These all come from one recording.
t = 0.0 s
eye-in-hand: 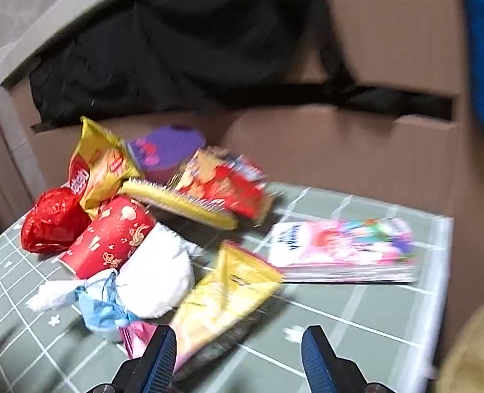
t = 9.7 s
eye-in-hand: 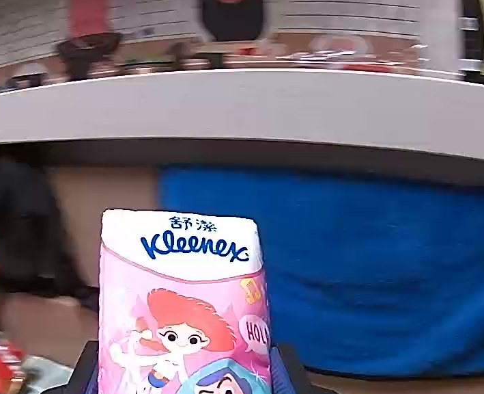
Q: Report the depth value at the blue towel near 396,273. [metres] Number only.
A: 0.312
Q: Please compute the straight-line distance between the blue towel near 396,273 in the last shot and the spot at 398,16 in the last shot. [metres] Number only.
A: 0.663
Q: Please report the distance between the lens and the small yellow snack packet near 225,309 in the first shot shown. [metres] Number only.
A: 0.178
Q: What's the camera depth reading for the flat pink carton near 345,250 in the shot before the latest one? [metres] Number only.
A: 0.213
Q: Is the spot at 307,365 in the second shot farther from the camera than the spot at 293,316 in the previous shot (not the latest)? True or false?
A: true
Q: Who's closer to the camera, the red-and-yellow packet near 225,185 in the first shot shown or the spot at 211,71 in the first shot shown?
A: red-and-yellow packet near 225,185 in the first shot shown
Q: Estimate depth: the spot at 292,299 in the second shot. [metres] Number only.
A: 0.342
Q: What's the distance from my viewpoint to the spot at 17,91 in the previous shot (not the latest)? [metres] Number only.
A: 0.617
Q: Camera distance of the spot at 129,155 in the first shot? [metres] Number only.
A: 0.255
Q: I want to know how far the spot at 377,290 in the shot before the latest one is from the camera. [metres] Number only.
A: 0.204
